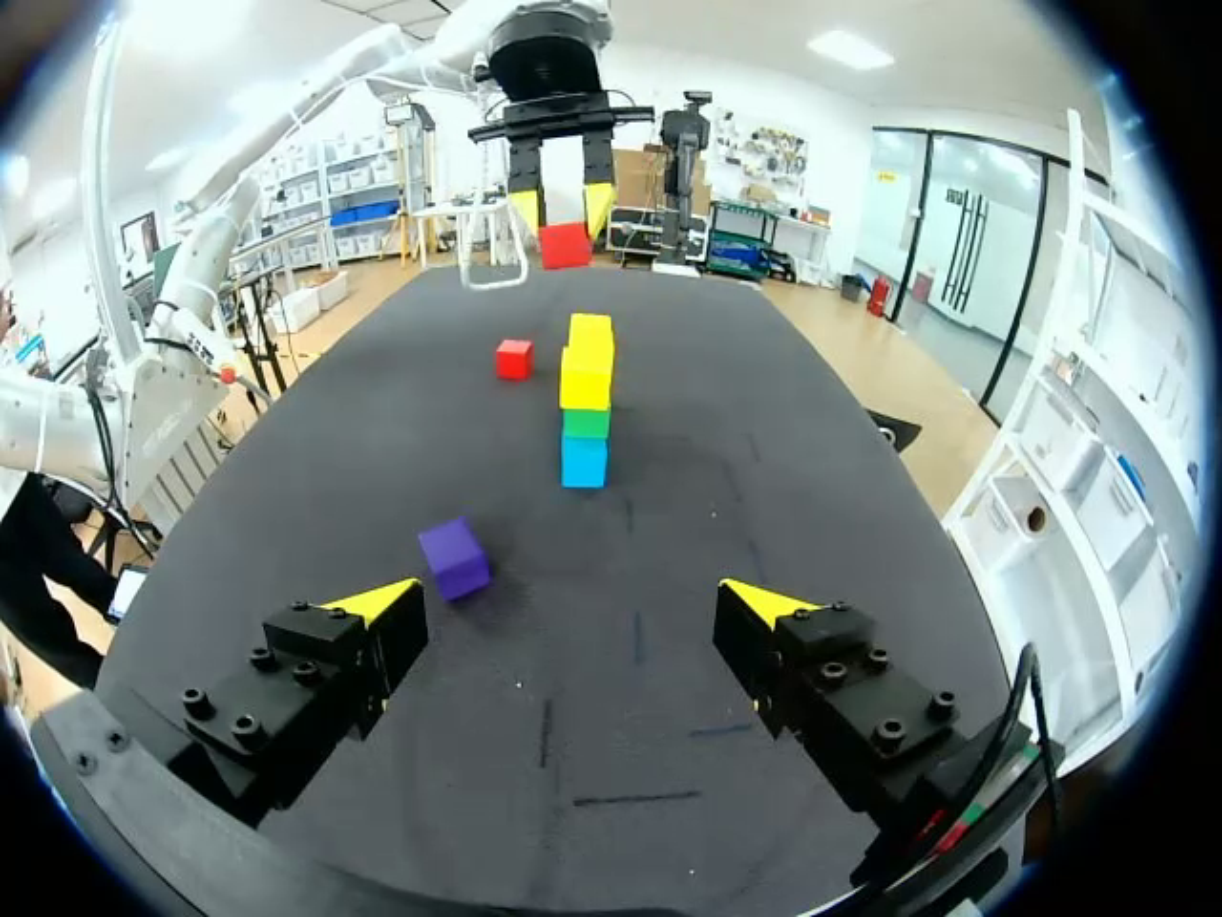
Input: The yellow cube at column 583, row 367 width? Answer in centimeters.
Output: 2.9cm
